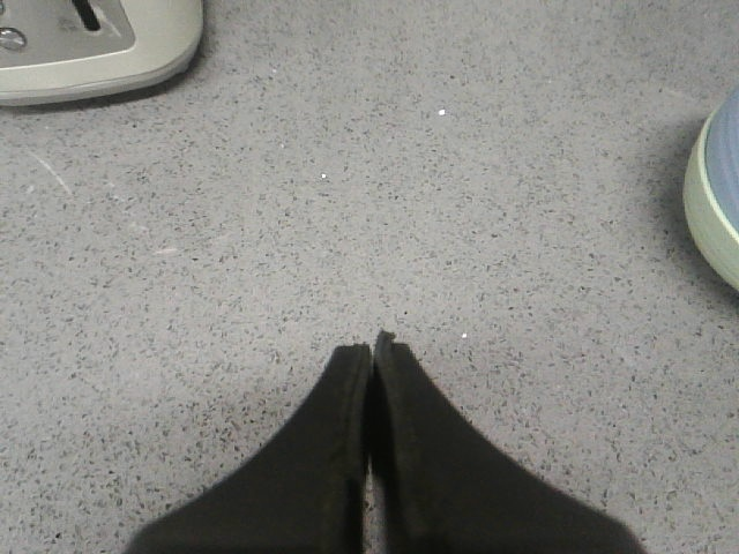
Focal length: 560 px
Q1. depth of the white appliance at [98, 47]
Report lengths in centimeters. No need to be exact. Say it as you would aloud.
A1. thirty-one centimetres

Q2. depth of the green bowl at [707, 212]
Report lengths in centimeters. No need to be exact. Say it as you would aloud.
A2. twenty-seven centimetres

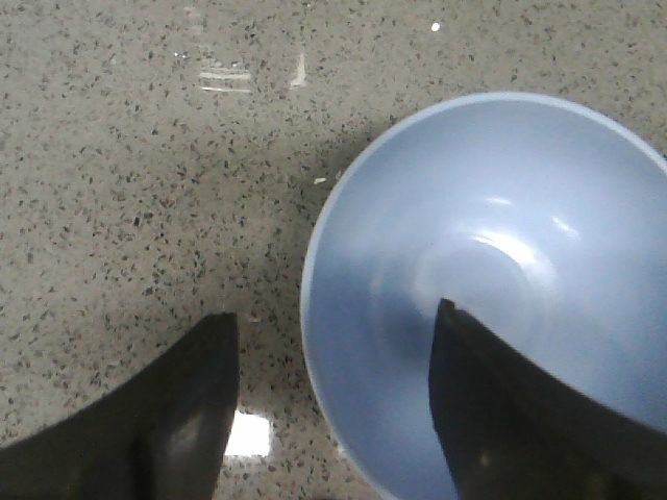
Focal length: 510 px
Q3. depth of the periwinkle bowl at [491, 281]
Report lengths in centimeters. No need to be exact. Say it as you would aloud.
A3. twenty-one centimetres

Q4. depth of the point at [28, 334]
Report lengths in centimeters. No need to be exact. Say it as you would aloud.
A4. twenty centimetres

